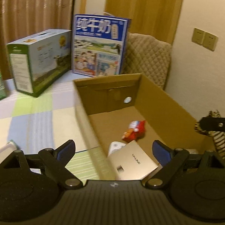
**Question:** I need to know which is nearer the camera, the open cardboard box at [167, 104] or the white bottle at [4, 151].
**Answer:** The white bottle

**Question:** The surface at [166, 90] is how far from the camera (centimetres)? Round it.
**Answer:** 97cm

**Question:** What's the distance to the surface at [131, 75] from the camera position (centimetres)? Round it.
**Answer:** 40cm

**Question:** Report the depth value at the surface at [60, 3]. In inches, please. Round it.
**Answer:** 39in

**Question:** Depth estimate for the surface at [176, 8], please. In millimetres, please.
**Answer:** 621mm

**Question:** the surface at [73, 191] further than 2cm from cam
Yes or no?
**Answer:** Yes

